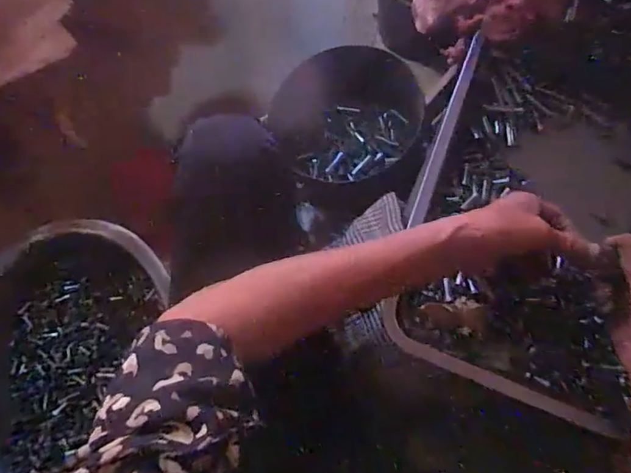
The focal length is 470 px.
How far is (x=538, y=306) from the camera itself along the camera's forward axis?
44.5cm

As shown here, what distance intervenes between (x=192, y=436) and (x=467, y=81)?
41.9 cm

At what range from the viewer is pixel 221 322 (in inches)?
12.84

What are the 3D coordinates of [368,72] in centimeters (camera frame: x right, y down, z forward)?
(8.5, -26.4, 72.9)

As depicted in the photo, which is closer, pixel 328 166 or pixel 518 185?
pixel 518 185

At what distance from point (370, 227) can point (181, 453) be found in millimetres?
318

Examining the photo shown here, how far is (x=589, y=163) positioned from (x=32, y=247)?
0.854 m

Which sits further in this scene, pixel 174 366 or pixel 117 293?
pixel 117 293

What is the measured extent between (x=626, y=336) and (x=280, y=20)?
3.411 ft

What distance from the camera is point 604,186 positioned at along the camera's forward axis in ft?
1.792

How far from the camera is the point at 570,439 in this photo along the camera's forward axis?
41.9cm

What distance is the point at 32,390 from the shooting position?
82.2cm

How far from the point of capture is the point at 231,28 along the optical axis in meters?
1.134

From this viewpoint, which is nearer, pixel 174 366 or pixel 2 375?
pixel 174 366

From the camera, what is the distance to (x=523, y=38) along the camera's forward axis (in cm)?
49.7

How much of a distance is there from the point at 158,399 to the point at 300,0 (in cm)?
108.3

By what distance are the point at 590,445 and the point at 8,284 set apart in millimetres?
853

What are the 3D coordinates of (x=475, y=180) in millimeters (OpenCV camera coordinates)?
(170, -61, 493)

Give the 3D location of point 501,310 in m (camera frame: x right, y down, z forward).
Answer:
(0.177, 0.068, 0.451)

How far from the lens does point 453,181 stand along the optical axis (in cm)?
48.7

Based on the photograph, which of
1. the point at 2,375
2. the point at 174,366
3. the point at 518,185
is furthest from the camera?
the point at 2,375

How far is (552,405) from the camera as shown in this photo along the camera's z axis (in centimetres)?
43.3

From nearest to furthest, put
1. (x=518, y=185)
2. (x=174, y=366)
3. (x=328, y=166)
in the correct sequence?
(x=174, y=366), (x=518, y=185), (x=328, y=166)
